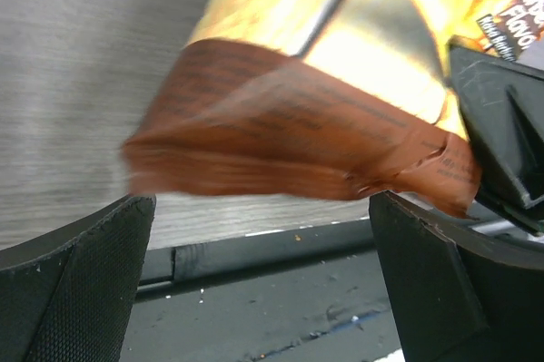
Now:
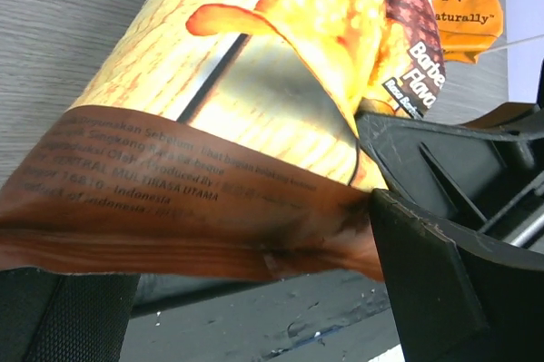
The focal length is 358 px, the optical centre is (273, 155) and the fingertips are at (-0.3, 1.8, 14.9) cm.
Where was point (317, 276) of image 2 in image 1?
[357, 259]
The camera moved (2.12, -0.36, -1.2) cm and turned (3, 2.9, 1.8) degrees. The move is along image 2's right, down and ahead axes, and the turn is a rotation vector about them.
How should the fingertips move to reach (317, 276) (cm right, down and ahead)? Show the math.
Match in image 1: (357, 259)
Lens distortion: small
Without the rotation = (357, 259) rotated by (-3, -2.9, -1.8) degrees = (343, 276)
Disparity in x = 343 - 317 = 26 px
Pixels from centre = 343 - 273 = 70 px
Depth = (focal length * move right - pixels from centre * move ahead) / disparity = (358 * 2.12 - 70 * (-1.2)) / 26 = (758.96 - (-84)) / 26 = 842.96 / 26 = 32.4 cm
Right of the camera = (x - centre x) * depth / focal length = (317 - 273) * 32.4 / 358 = 4.0 cm
Down from the camera = (y - centre y) * depth / focal length = (276 - 155) * 32.4 / 358 = 11.0 cm
Offset = (right, down, depth) - fingertips = (4.0, 11.0, 32.4) - (-0.3, 1.8, 14.9) = (4.3, 9.2, 17.5) cm
Is that point where the fingertips would close? no
